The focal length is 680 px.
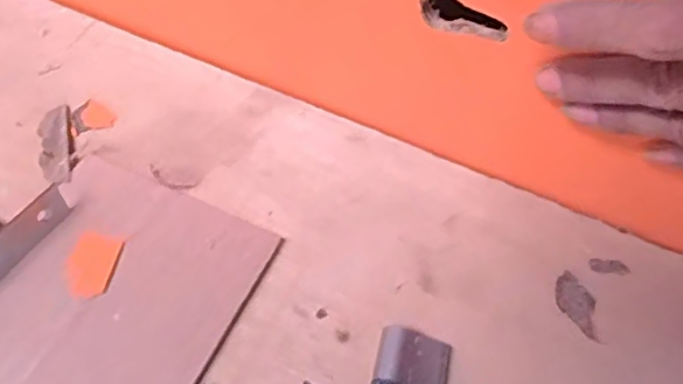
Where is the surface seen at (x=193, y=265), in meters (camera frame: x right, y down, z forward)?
(-0.071, 0.035, 0.329)

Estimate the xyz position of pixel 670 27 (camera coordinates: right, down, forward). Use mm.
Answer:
(104, -52, 211)

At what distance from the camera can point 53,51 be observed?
0.405 m

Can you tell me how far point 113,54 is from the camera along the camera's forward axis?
0.408 m

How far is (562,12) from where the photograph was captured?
0.235 metres

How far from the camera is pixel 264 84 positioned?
403 millimetres

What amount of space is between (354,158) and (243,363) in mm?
128

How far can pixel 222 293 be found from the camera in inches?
12.70

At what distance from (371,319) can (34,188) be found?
7.19 inches

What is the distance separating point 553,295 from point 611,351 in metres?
0.036

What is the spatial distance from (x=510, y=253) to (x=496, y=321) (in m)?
0.038

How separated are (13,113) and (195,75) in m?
0.102

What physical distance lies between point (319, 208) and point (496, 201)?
0.314 ft

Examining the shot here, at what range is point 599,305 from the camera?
33.5cm

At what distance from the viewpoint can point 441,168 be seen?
37.6cm

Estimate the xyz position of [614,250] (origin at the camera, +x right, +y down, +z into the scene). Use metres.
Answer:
(0.141, 0.029, 0.351)

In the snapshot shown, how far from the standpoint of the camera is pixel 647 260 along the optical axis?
13.77 inches

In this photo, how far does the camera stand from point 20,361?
0.971ft
